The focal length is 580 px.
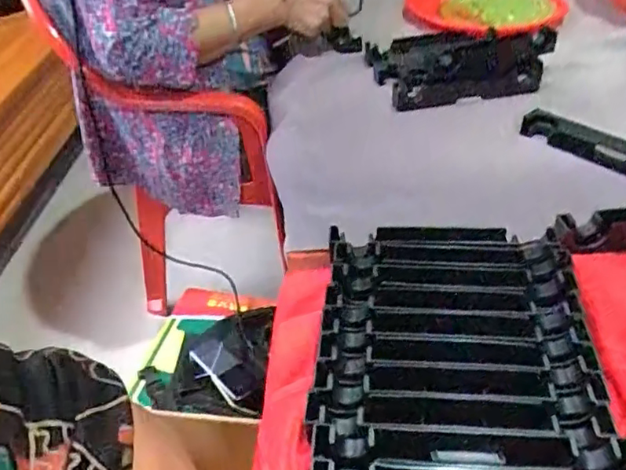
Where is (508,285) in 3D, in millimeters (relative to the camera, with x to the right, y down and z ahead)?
(155, 40, 452)

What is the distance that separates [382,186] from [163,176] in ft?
1.254

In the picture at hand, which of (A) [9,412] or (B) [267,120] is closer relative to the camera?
(A) [9,412]

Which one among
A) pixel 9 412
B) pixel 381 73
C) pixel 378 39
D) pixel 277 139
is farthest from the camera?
pixel 378 39

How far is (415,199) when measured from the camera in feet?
2.710

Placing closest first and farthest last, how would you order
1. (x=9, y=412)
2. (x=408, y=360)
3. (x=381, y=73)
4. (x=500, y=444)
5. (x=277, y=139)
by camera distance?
(x=9, y=412), (x=500, y=444), (x=408, y=360), (x=381, y=73), (x=277, y=139)

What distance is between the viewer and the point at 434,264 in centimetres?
47.2

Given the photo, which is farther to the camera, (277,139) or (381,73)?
(277,139)

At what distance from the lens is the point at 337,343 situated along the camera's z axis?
423 millimetres

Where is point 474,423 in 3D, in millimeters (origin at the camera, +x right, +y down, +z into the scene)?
(104, 121, 368)

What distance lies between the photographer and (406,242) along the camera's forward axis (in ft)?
1.602

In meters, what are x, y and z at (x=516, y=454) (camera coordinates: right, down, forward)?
(0.125, 0.135, 0.350)

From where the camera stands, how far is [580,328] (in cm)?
41.7

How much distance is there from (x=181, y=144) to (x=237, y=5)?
235 millimetres

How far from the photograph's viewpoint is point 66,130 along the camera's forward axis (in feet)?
4.454

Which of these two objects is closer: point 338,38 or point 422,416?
point 422,416

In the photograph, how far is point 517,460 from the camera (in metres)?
0.348

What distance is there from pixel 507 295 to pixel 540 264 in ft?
0.157

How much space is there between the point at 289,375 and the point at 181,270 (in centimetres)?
80.2

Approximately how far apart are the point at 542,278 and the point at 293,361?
0.209 meters

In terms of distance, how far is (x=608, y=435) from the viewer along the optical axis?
0.352 m

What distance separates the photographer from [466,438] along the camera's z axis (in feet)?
1.189

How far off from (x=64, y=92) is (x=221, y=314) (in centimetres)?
56.1
